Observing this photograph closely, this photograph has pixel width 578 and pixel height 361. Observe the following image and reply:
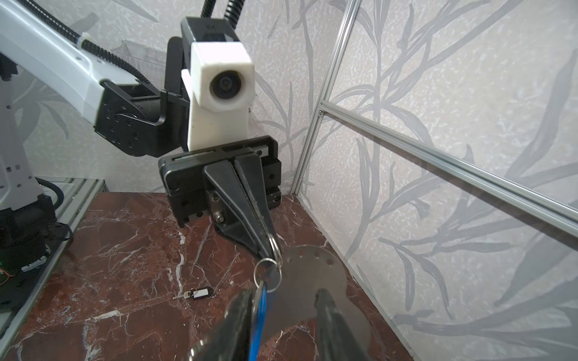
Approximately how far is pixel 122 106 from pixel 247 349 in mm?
244

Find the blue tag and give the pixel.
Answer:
(259, 309)

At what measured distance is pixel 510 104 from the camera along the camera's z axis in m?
0.371

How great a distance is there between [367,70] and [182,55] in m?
0.625

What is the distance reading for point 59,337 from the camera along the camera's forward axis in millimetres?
330

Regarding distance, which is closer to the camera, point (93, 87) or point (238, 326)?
point (238, 326)

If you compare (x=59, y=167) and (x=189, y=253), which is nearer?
(x=189, y=253)

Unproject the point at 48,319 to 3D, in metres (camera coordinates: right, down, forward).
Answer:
(-0.399, 0.219, 0.346)

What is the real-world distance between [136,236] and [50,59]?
43.3 cm

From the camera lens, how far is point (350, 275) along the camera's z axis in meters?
0.618

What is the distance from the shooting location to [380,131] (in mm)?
569

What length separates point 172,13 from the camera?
56.0 cm

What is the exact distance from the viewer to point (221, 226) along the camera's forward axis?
174mm

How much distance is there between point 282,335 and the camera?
426mm

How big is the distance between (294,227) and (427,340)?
44.1 cm

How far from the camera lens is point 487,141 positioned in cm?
39.6

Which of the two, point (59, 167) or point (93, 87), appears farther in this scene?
point (59, 167)

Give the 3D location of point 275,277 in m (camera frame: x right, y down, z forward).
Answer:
(-0.004, 0.054, 0.123)
